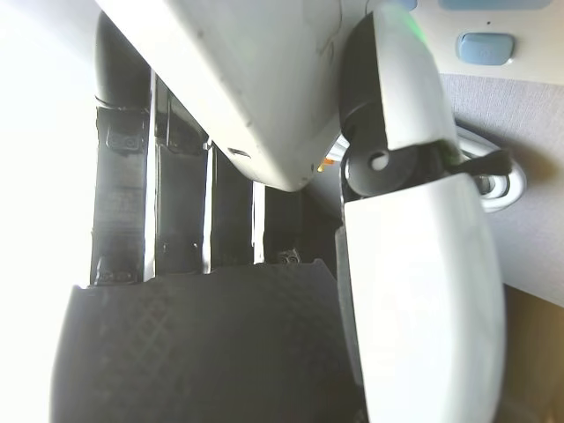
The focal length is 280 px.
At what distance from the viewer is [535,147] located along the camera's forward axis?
0.181 meters

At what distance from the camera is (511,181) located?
7.38 inches

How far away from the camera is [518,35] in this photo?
0.091m

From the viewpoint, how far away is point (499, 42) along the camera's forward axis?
96 mm

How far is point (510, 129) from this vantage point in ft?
0.582

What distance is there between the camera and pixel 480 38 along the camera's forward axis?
9.8cm
